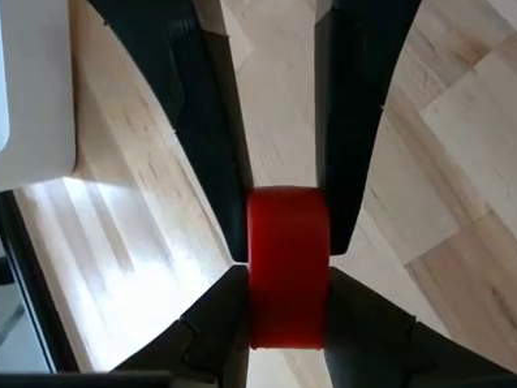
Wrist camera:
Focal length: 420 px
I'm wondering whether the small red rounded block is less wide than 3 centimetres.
yes
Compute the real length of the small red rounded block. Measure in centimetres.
3.6 centimetres
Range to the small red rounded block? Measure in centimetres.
8.9 centimetres
